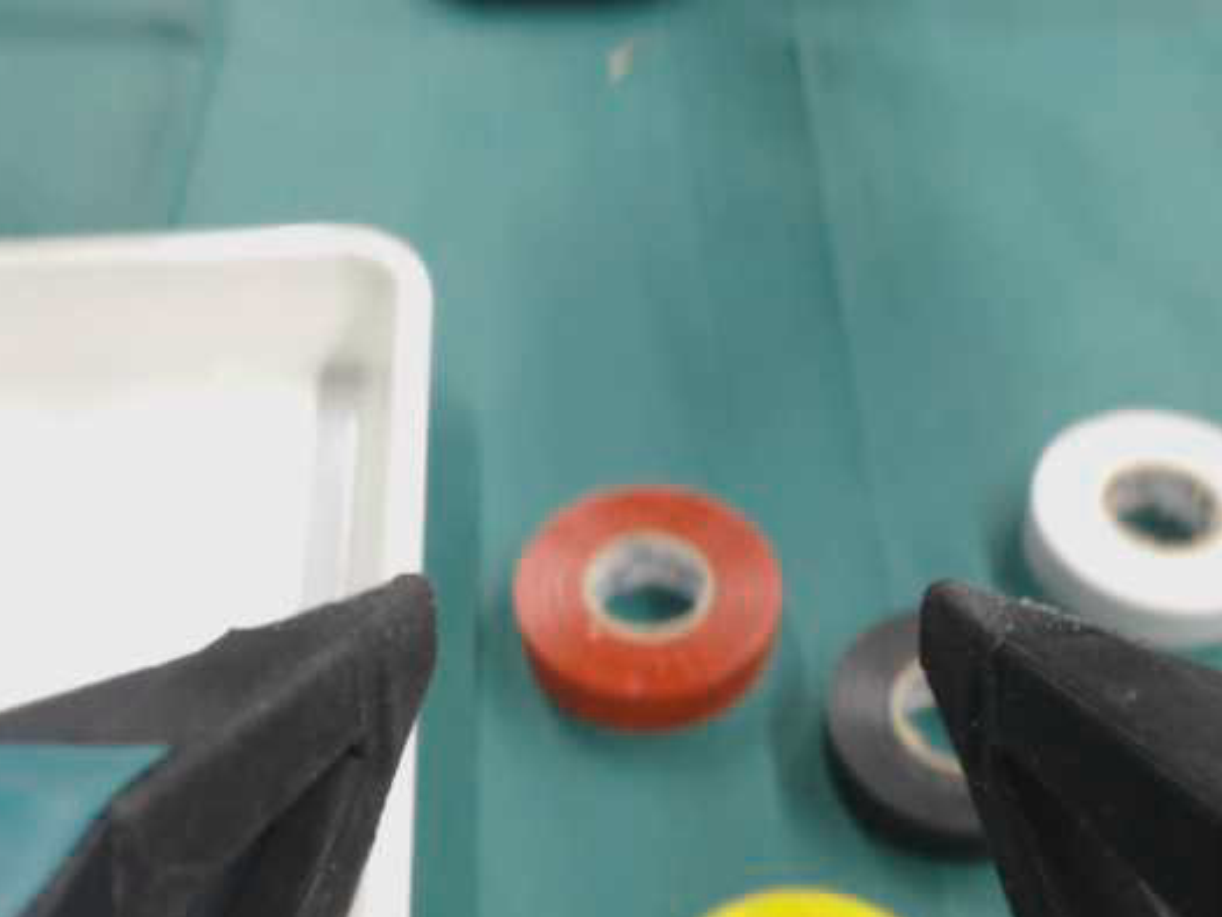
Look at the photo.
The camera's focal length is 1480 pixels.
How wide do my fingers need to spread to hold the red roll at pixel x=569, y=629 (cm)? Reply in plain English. Edge to edge, the red roll at pixel x=569, y=629 spans 7.3 cm.
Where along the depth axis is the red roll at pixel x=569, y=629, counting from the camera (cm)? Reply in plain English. The red roll at pixel x=569, y=629 sits 40.3 cm from the camera.
